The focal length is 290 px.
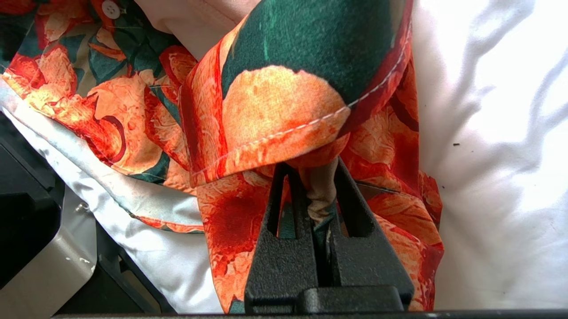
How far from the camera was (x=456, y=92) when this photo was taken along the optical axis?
185mm

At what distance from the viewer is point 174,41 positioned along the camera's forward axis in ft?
0.690

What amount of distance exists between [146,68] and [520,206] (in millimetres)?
280

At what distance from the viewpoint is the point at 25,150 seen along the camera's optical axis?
0.977 ft

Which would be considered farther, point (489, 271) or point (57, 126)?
point (57, 126)

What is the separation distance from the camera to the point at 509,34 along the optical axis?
0.568 feet

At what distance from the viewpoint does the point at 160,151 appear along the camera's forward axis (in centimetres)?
23.2

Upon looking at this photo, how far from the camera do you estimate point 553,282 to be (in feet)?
0.591

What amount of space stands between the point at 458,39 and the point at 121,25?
24.1 cm

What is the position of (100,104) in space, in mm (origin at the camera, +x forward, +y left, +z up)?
(234, 154, 47)

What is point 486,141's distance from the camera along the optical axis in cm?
18.3

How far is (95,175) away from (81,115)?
2.04 inches

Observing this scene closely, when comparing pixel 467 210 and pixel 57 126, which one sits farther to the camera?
pixel 57 126

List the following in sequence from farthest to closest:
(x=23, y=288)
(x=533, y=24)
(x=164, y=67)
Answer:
(x=23, y=288)
(x=164, y=67)
(x=533, y=24)

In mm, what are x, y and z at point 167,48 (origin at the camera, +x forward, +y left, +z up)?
(210, 87, 83)

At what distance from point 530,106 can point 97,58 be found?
12.29 inches

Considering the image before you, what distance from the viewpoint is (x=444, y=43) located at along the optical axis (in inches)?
7.18

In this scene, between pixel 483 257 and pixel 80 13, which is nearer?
pixel 483 257

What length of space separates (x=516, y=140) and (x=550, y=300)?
0.348ft

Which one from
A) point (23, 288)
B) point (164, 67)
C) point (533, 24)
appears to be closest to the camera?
point (533, 24)

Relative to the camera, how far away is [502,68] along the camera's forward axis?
176 millimetres

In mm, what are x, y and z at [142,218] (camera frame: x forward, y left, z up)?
(237, 119, -49)

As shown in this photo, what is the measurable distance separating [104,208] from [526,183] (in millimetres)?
341
